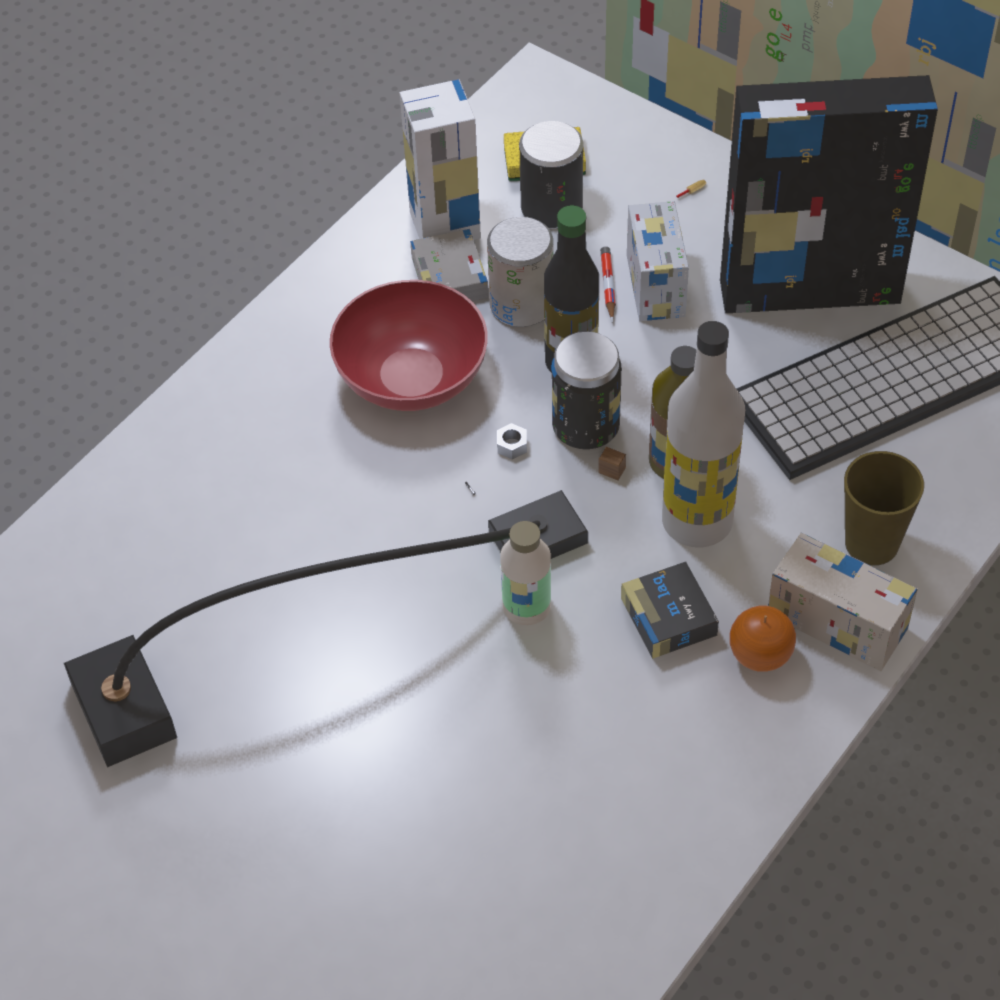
Distance of the can at column 550, row 170 from the lens?
1) 8.0ft
2) 5.0ft
1)
distance camera the bottle at column 703, row 446
1) 1.6ft
2) 6.9ft
3) 14.2ft
4) 3.4ft
2)
please estimate depth for the nut at column 511, row 448
1) 28.2ft
2) 14.6ft
3) 7.6ft
4) 54.3ft
3)
The point at column 987, row 383: less than 18ft from camera?
1) Yes
2) No
1)
Is the block at column 612, row 463 nearer the camera than the point at column 918, row 787, or is it the reverse?
1) the block at column 612, row 463
2) the point at column 918, row 787
1)
For the point at column 395, row 859 and the point at column 760, row 989, which is farther from the camera?
1) the point at column 395, row 859
2) the point at column 760, row 989
2)
